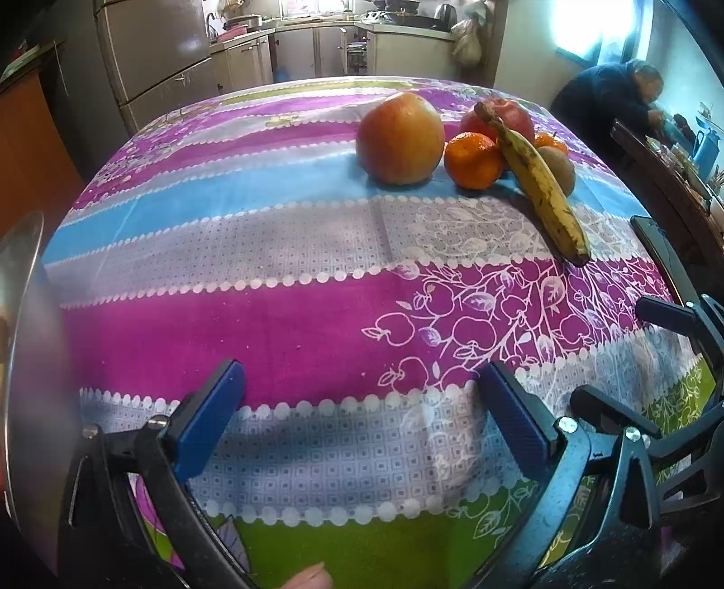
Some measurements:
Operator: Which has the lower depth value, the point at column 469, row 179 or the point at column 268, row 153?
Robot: the point at column 469, row 179
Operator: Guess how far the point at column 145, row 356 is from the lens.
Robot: approx. 12.0cm
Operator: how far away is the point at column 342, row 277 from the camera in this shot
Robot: approx. 15.0cm
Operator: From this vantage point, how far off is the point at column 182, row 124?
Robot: approx. 31.6cm
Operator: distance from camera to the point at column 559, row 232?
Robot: approx. 14.3cm
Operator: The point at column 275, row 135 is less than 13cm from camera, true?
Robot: nope
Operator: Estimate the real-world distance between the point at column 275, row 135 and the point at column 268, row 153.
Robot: approx. 4.1cm
